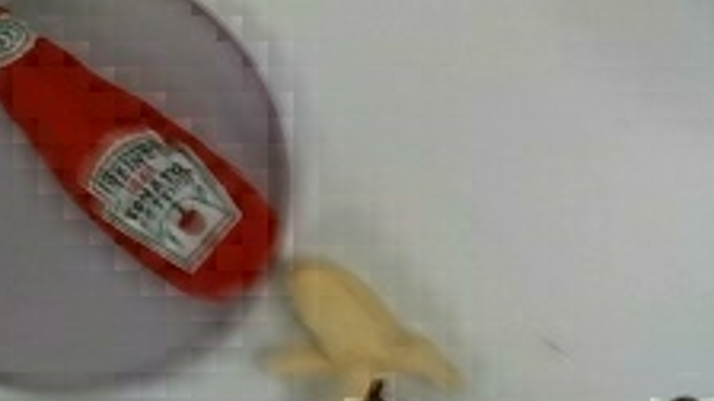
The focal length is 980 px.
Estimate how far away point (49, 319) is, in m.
0.54
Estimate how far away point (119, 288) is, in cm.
54.4
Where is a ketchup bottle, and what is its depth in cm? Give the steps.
Pixel: (180, 208)
Endpoints: (66, 185), (138, 101)
Apparent size = √((138 - 66)² + (185 - 101)²) = 111 px
True size ≈ 5.9 cm
Depth = focal length · true size / apparent size = 980 · 5.9 / 111 = 52.1 cm
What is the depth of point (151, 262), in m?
0.52
